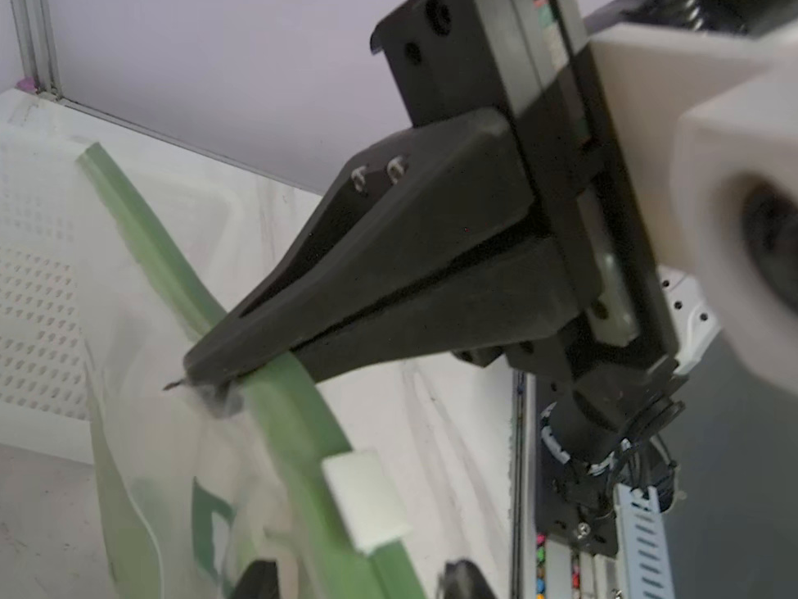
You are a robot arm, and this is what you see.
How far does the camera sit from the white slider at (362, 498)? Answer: Looks like 3.3 inches.
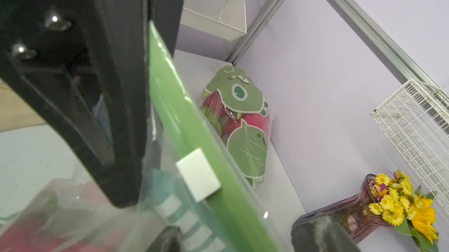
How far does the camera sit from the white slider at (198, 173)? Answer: Looks like 3.1 inches.
